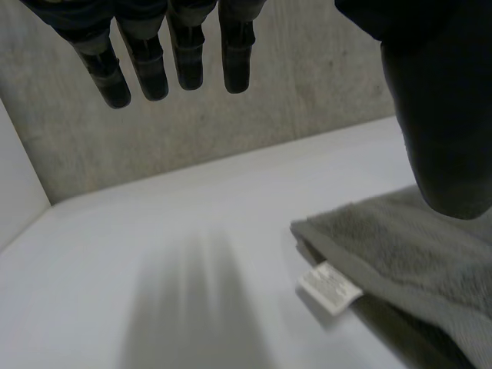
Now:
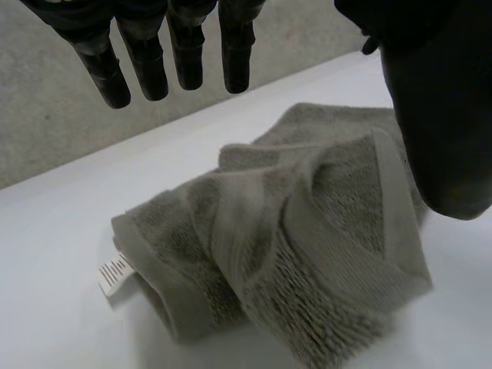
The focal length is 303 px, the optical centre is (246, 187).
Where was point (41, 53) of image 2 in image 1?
[210, 59]
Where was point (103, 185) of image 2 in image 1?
[255, 188]
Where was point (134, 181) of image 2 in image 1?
[291, 189]
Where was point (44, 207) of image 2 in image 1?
[198, 200]
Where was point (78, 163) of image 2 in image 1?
[219, 163]
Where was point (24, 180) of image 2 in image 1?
[171, 171]
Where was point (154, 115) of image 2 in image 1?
[294, 128]
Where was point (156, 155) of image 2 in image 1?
[306, 167]
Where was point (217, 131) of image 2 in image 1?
[374, 152]
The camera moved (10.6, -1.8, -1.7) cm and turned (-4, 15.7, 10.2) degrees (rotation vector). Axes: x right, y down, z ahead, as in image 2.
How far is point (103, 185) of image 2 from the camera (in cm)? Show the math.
Same point in image 1: (255, 188)
Lens distortion: small
Without the rotation = (255, 188) rotated by (4, -15.7, -10.2) degrees = (169, 172)
Shift in x = 169 − 103 = 66 px
Pixels from centre = 169 − 246 = -77 px
Depth = (focal length × move right − pixels from centre × move ahead) ÷ shift = (303 × 10.6 − (-77) × (-1.7)) ÷ 66 = (3211.8 − 130.9) ÷ 66 = 3080.9 ÷ 66 = 46.7 cm
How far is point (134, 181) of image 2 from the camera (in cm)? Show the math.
Same point in image 1: (291, 189)
Lens distortion: small
Without the rotation = (291, 189) rotated by (4, -15.7, -10.2) degrees = (206, 167)
Shift in x = 206 − 134 = 72 px
Pixels from centre = 206 − 246 = -40 px
Depth = (focal length × move right − pixels from centre × move ahead) ÷ shift = (303 × 10.6 − (-40) × (-1.7)) ÷ 72 = (3211.8 − 68) ÷ 72 = 3143.8 ÷ 72 = 43.7 cm
